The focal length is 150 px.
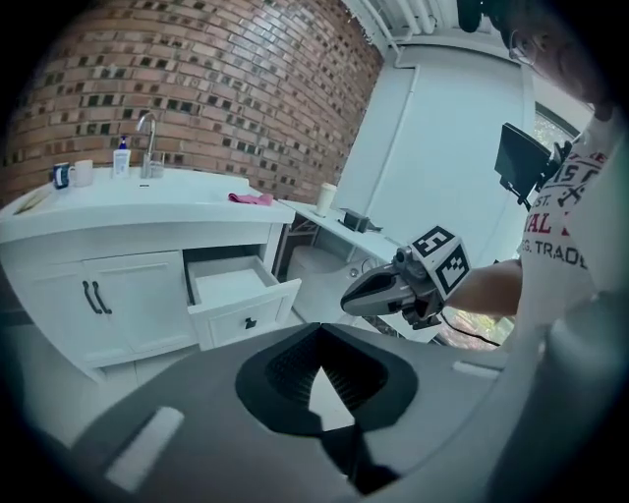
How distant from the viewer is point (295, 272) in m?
1.107

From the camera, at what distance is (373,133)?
1174mm

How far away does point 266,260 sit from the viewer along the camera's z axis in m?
0.600

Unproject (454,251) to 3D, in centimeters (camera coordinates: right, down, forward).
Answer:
(17.1, 0.3, 14.4)

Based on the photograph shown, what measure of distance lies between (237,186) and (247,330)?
2.510ft

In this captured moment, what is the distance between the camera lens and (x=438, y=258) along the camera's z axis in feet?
0.497

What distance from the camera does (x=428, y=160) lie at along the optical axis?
0.916 m

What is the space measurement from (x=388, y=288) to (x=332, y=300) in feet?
2.439

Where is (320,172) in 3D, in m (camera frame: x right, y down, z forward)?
(0.040, -0.704, 1.261)

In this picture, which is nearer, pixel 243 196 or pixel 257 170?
pixel 243 196

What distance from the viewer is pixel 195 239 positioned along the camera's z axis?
36.4 centimetres

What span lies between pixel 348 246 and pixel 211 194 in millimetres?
1180

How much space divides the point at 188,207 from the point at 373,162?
1.447 metres

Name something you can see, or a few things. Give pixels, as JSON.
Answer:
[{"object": "drawer", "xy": [241, 296]}]

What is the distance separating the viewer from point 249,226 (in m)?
0.475

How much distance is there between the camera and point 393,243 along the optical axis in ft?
3.260

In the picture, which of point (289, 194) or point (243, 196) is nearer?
point (243, 196)

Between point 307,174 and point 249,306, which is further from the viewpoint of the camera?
point 307,174
